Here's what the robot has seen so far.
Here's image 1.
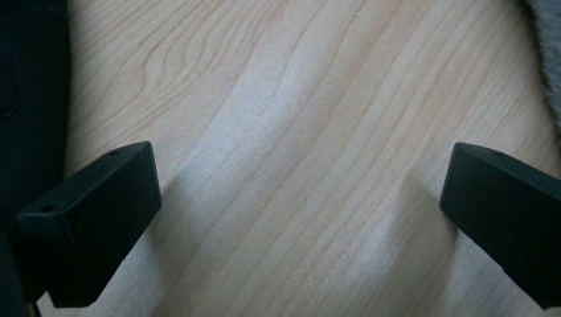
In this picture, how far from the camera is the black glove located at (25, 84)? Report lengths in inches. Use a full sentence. The range from the camera to the black glove located at (25, 84) is 3.5 inches.
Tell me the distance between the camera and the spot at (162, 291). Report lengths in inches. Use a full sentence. The distance between the lens and the spot at (162, 291) is 3.4 inches.
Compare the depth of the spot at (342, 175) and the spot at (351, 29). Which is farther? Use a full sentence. Comparing how far the spot at (342, 175) and the spot at (351, 29) are from the camera, the farther is the spot at (351, 29).
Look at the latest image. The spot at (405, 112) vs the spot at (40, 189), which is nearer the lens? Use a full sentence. Looking at the spot at (405, 112) and the spot at (40, 189), the camera sits closer to the spot at (40, 189).
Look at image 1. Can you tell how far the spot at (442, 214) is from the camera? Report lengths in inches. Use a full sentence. Looking through the camera, the spot at (442, 214) is about 3.7 inches away.
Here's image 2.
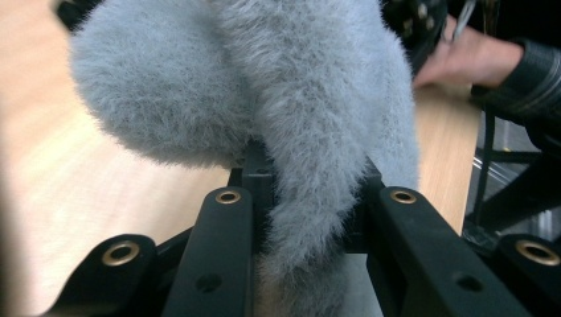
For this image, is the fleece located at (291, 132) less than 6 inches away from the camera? yes
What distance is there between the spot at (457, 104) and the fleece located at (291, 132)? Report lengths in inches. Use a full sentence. Going straight from the spot at (457, 104) to the fleece located at (291, 132) covers 13.6 inches.
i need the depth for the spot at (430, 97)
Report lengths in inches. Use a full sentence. The range from the camera to the spot at (430, 97) is 13.6 inches.
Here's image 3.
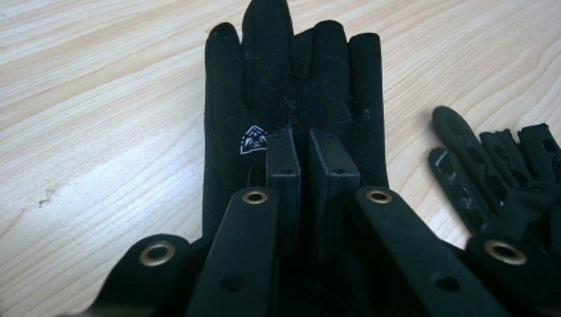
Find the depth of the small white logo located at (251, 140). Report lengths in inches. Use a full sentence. The small white logo located at (251, 140) has a depth from the camera of 5.2 inches.
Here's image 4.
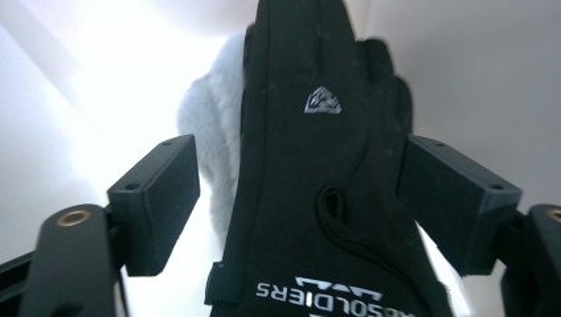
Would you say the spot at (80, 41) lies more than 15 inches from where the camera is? no
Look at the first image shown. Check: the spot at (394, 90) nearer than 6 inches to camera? yes
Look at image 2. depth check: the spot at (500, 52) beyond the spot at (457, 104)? no
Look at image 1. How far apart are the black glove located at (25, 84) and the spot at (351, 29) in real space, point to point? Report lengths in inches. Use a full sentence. The Euclidean distance from the black glove located at (25, 84) to the spot at (351, 29) measures 4.8 inches.
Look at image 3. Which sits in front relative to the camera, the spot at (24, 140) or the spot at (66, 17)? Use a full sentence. Out of the spot at (24, 140) and the spot at (66, 17), closest to the camera is the spot at (24, 140).
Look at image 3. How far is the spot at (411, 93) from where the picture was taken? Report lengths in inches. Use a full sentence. The range from the camera to the spot at (411, 93) is 8.9 inches.
